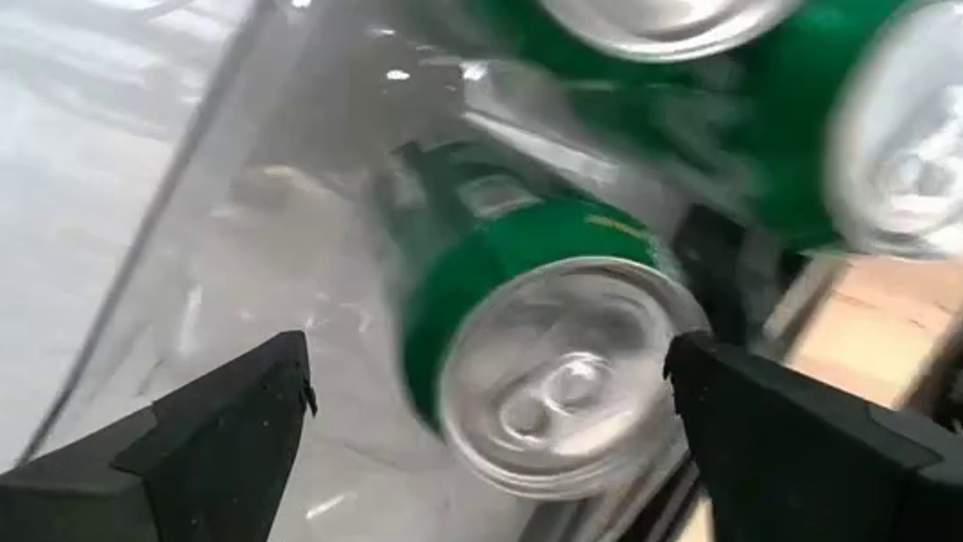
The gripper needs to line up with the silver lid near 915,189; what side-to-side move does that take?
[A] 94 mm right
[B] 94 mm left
[A] 94 mm right
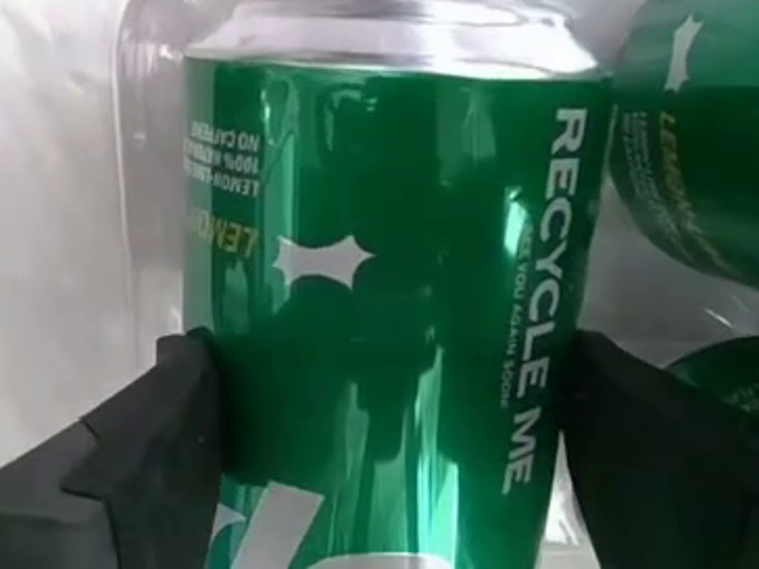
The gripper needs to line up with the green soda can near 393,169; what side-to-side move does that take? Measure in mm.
3 mm left
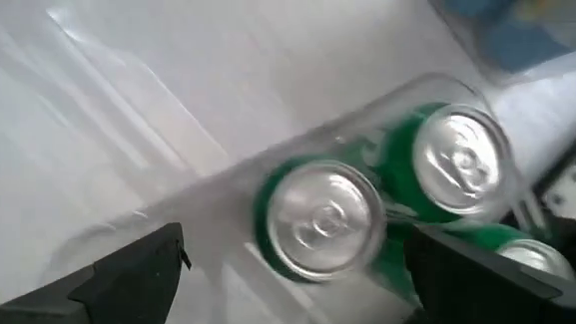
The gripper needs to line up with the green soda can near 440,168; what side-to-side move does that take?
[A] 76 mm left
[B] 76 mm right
[B] 76 mm right
